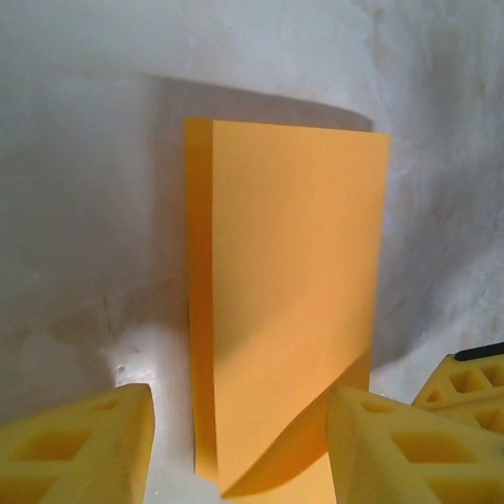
<question>Compute the distance along the gripper's forward axis from the finger tips to the paper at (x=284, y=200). Give it in mm. No need to be exact.</question>
<answer>Approximately 40 millimeters.</answer>
<question>The paper: left or right of the hand?</question>
<answer>For the paper, it's right.</answer>
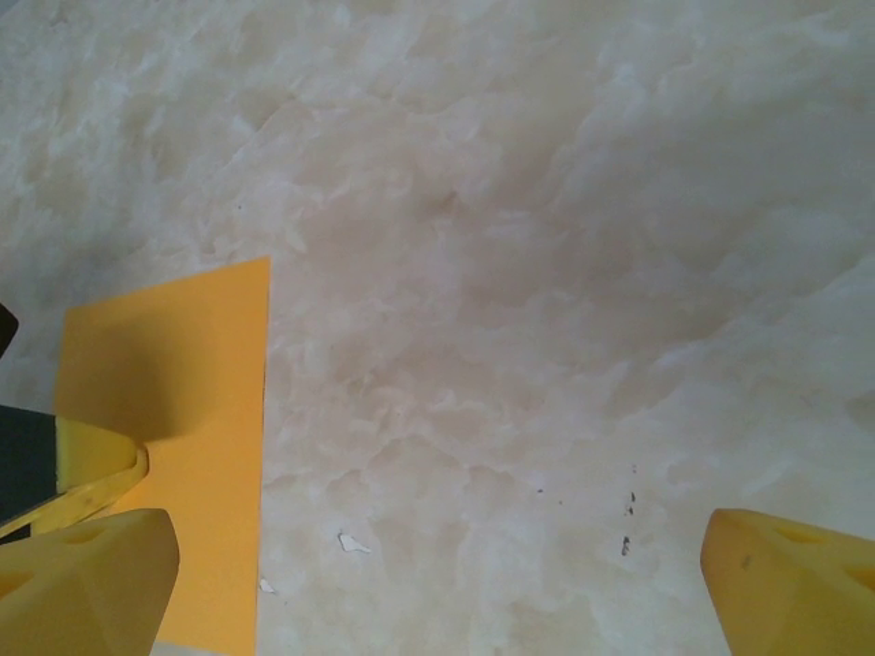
<question>Compute the distance along the gripper's forward axis from the finger tips to the thin bright orange paper sheet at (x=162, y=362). Give it in mm. No need to be exact.</question>
<answer>Approximately 205 millimeters.</answer>
<question>The thin bright orange paper sheet: left or right of the hand?</question>
<answer>For the thin bright orange paper sheet, it's left.</answer>
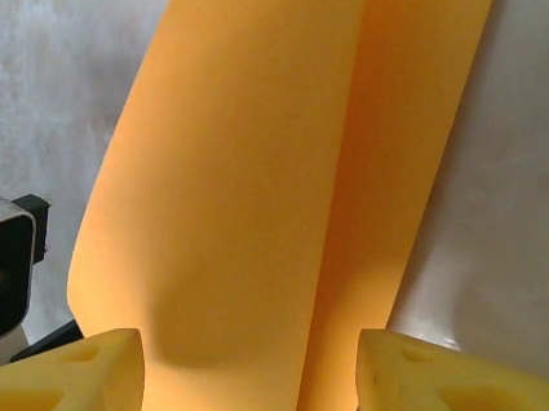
<question>Compute the distance along the gripper's forward axis from the finger tips to the paper at (x=203, y=247). Give it in mm. No need to be exact.</question>
<answer>Approximately 8 millimeters.</answer>
